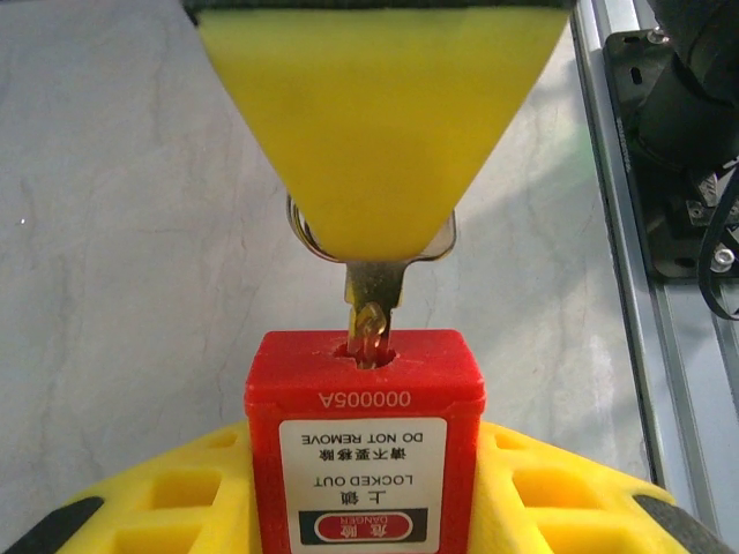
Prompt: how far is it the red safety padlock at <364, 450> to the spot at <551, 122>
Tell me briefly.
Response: Best guess: 12.6 in.

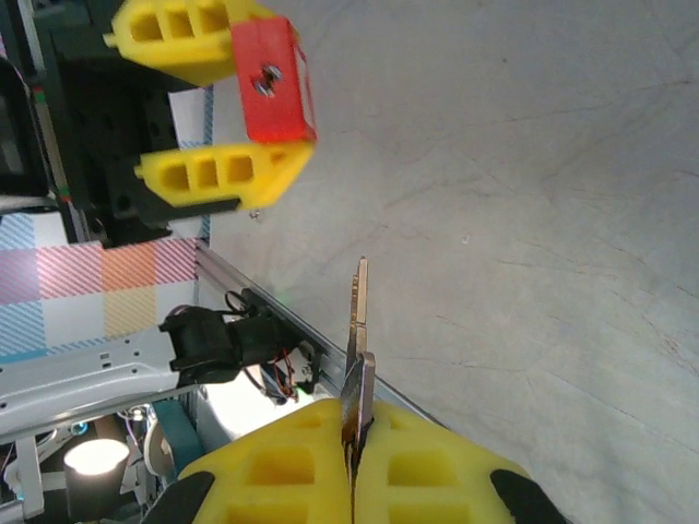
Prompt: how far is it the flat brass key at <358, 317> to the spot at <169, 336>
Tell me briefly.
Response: Best guess: 16.9 in.

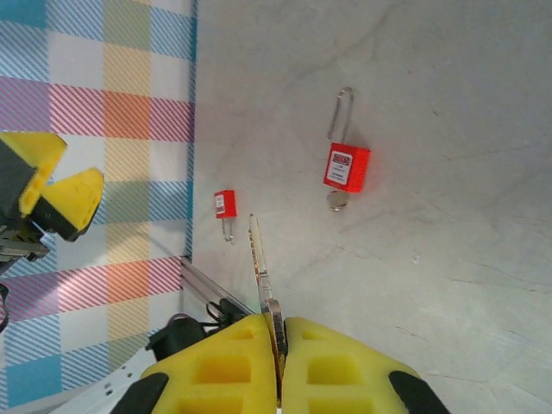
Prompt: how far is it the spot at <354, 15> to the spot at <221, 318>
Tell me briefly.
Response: Best guess: 19.8 in.

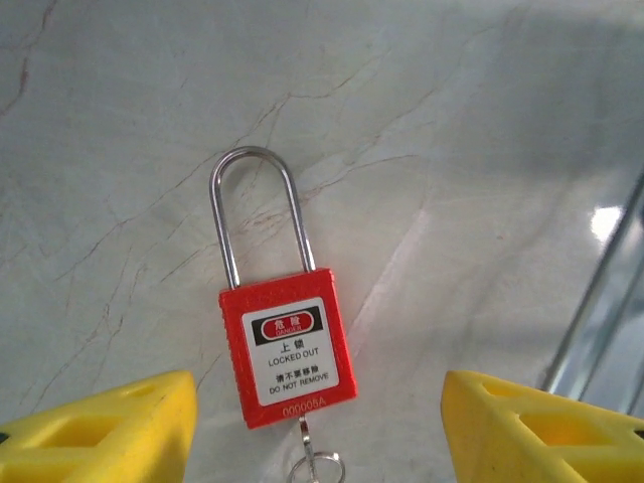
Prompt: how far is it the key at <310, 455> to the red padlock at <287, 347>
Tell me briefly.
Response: Best guess: 2.1 in.

